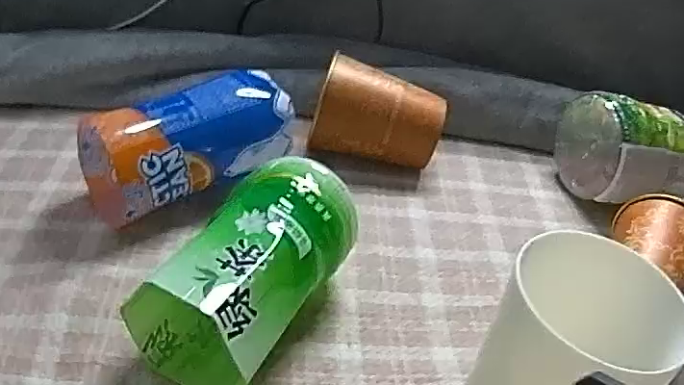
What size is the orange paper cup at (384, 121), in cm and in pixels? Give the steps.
Actual span ≈ 8.3 cm
Endpoints: (319, 98), (438, 140)
Span in the image = √((438 - 319)² + (140 - 98)²) = 126 px
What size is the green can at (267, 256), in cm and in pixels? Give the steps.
Actual span ≈ 12.2 cm
Endpoints: (157, 373), (341, 180)
Span in the image = √((341 - 157)² + (373 - 180)²) = 267 px
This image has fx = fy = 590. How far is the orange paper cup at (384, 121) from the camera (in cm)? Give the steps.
Depth = focal length × actual span / span in the image = 590 × 8.3 / 126 = 38.9 cm
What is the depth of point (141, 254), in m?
0.297
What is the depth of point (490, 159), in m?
0.451
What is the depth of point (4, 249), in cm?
27.6
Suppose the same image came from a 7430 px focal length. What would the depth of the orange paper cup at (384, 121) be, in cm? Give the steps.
Depth = focal length × actual span / span in the image = 7430 × 8.3 / 126 = 489.4 cm
